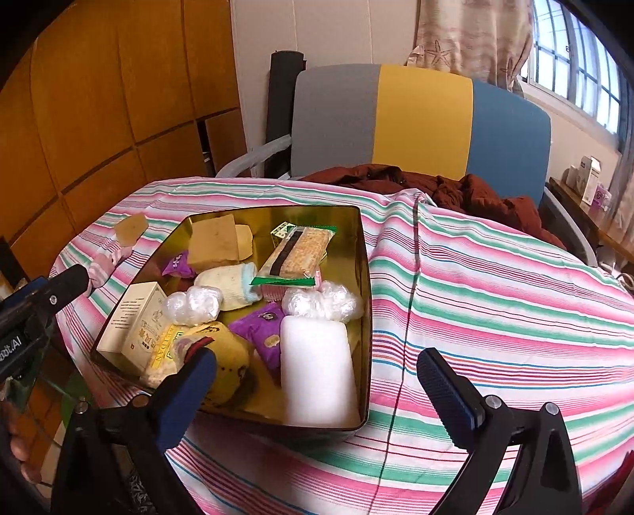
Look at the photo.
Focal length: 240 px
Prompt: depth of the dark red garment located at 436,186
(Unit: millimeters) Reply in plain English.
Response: From where the picture was taken, the dark red garment located at 436,186 is about 651 millimeters away.

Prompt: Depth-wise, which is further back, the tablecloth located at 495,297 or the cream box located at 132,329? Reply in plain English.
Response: Checking the tablecloth located at 495,297 against the cream box located at 132,329, the farther from the camera turns out to be the tablecloth.

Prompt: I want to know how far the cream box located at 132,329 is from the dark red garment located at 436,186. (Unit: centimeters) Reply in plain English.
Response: distance from the cream box located at 132,329 to the dark red garment located at 436,186 is roughly 79.7 centimeters

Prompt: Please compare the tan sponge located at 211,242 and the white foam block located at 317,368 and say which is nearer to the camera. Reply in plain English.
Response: Of the two, the tan sponge located at 211,242 and the white foam block located at 317,368, the one nearest the camera is the white foam block.

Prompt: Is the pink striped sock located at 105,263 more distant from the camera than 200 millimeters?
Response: yes

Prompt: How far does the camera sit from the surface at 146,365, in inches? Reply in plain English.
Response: The surface at 146,365 appears at a camera distance of 7.2 inches.

